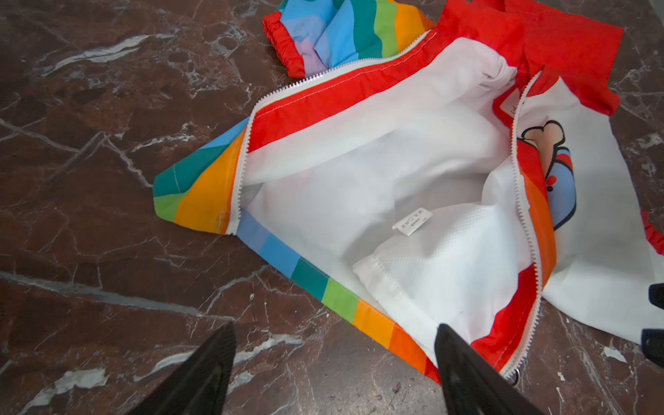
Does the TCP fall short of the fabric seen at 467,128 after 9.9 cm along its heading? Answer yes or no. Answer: Yes
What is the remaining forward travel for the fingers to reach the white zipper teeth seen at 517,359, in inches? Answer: Approx. 2.4 in
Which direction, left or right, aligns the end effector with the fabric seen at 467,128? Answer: Right
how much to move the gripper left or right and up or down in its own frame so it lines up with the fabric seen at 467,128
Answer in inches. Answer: 6.1 in to the right and 1.7 in up
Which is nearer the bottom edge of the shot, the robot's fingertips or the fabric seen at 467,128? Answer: The robot's fingertips
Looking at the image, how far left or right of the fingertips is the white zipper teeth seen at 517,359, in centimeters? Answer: 16.4 cm to the right
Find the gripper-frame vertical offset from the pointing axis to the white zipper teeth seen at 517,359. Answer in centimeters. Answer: 11.4 cm down
